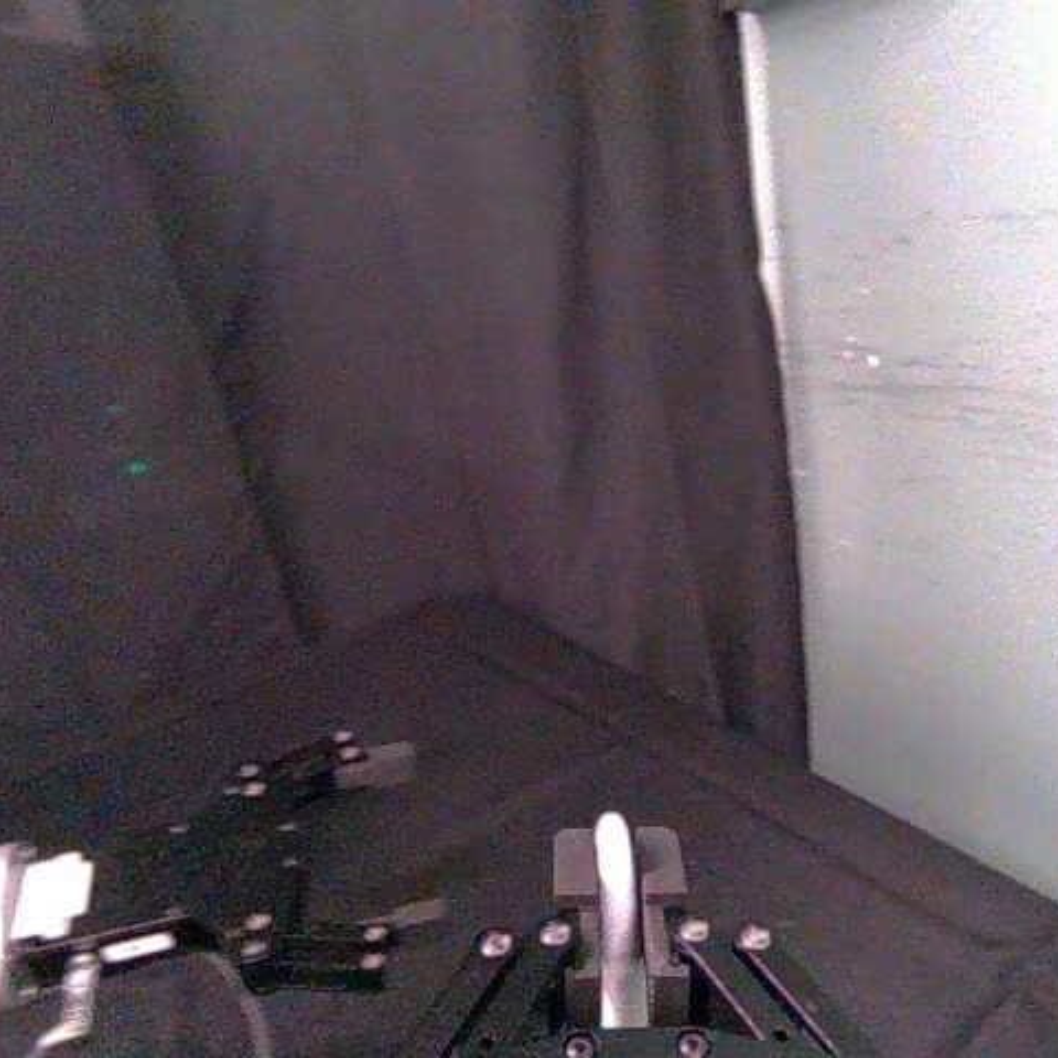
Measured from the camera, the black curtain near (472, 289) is 75.7 cm away.
